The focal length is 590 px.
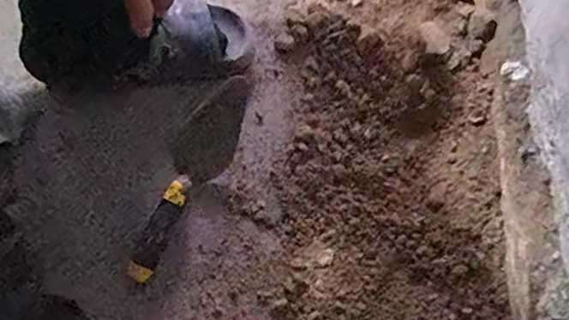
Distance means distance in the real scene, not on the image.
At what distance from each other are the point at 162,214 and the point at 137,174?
60mm

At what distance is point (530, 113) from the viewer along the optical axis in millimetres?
688

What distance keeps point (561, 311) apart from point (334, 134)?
1.127 feet

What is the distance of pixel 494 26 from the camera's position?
813 mm

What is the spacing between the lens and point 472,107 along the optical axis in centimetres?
79.0

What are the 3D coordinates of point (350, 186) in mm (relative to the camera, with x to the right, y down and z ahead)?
(85, 33, 760)

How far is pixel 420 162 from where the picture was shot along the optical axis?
78.0 centimetres

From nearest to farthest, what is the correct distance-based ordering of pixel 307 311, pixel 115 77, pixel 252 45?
pixel 307 311 → pixel 115 77 → pixel 252 45

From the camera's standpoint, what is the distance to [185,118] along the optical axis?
753 mm

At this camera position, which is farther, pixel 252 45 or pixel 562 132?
pixel 252 45

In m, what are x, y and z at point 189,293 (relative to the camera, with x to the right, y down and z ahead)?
(-0.107, 0.152, 0.672)

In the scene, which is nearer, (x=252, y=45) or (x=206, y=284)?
(x=206, y=284)

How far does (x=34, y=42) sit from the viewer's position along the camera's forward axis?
727 millimetres

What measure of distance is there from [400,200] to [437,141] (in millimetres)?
101

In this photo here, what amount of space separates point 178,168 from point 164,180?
22 mm

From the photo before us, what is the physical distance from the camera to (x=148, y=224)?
708 mm

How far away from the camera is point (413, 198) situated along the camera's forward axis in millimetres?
754

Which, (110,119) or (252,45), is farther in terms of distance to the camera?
(252,45)

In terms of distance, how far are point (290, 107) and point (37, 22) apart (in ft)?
1.088

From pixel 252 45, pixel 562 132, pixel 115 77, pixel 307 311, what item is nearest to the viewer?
pixel 562 132

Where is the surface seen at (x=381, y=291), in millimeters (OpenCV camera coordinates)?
(115, 155, 703)

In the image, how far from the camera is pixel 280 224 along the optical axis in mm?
719

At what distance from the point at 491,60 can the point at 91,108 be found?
1.731 ft
